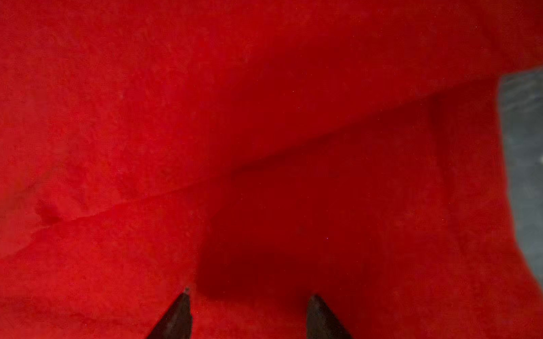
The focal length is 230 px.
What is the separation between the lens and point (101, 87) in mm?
89

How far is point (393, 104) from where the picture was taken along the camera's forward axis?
0.08 meters

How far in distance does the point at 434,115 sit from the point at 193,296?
0.11 m

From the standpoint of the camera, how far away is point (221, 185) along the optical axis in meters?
0.09

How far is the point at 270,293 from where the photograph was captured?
0.10 m

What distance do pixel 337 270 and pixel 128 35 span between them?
0.393 feet

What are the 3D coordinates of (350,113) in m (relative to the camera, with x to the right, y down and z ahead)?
(0.027, -0.018, 0.083)

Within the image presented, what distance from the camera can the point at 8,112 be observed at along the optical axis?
0.09 m

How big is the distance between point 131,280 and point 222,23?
0.363ft

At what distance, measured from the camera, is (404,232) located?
87 mm

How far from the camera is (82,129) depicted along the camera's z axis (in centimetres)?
9.2

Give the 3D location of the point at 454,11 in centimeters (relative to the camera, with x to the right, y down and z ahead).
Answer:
(5.7, -4.7, 7.9)

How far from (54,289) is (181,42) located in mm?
130

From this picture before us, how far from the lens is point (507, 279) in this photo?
8.6 cm

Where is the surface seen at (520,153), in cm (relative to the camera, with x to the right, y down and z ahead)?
(8.2, -0.5, 8.4)

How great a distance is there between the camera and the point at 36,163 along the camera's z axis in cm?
9.5

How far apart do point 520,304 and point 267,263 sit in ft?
0.29

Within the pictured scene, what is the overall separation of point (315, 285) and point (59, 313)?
0.13 m
